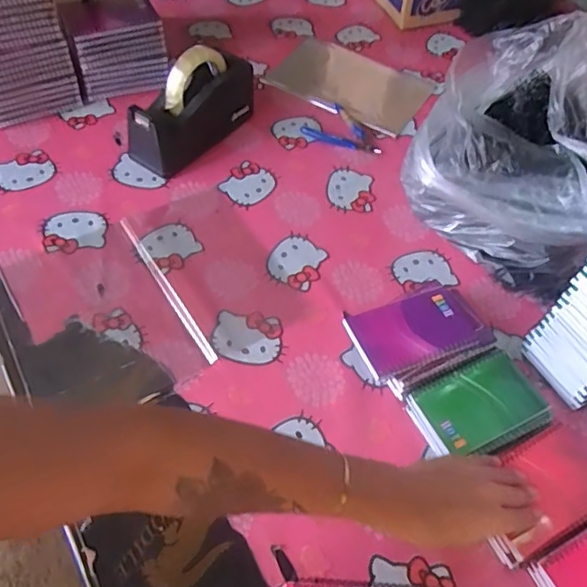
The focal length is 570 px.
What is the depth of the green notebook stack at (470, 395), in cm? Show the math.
Opposite edges: (424, 438), (531, 384)
True size ~ 13.0 cm
Size in the image = sqrt((531 - 424)**2 + (438 - 384)**2) = 120 px
Depth = focal length * true size / size in the image = 570 * 13.0 / 120 = 61.8 cm
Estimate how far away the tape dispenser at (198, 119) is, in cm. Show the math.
Opposite edges: (242, 58), (138, 164)
True size ~ 20.9 cm
Size in the image = sqrt((242 - 138)**2 + (164 - 58)**2) = 148 px
Depth = focal length * true size / size in the image = 570 * 20.9 / 148 = 80.5 cm
